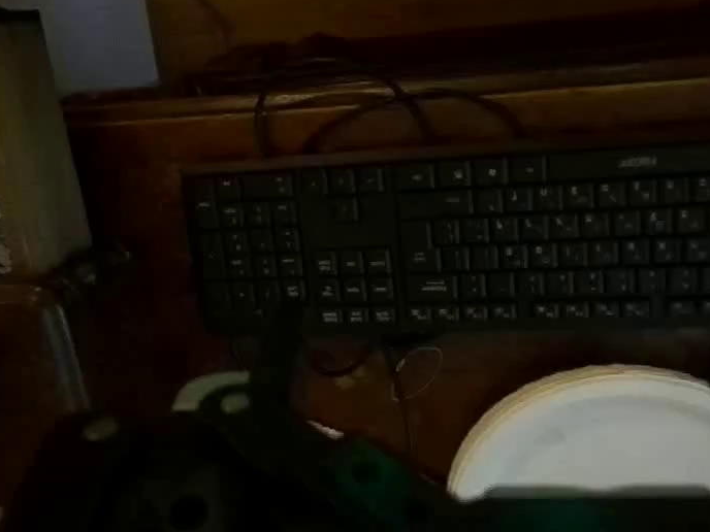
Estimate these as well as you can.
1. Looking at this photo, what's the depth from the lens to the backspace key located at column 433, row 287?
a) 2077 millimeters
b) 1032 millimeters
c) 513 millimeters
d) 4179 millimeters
c) 513 millimeters
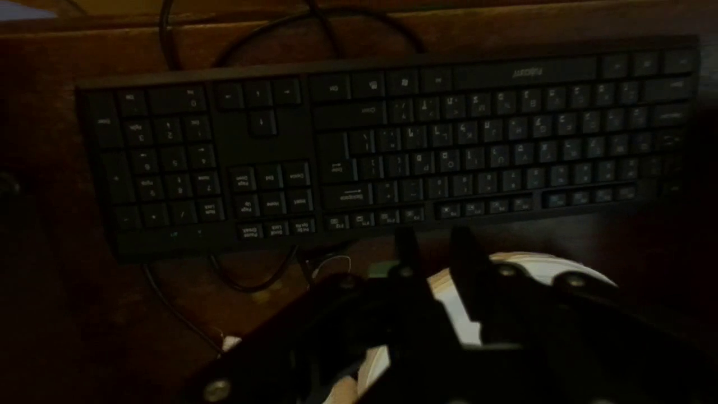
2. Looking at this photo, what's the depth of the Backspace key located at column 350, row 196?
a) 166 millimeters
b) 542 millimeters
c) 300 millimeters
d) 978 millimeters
c) 300 millimeters
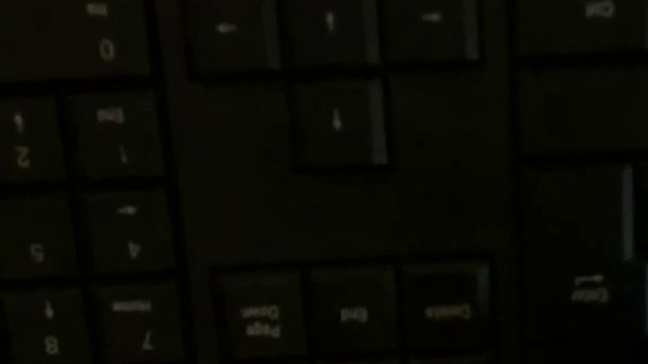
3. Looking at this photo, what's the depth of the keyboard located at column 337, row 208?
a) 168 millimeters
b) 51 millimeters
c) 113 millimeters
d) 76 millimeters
a) 168 millimeters
